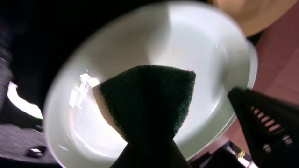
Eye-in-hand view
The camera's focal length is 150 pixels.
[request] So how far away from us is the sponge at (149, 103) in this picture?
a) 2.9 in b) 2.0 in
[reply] a)
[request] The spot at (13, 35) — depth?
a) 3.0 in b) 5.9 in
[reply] a)
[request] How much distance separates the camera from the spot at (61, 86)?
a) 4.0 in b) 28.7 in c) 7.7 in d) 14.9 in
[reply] a)
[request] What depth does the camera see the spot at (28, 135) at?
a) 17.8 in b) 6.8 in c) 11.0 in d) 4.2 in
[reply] d)
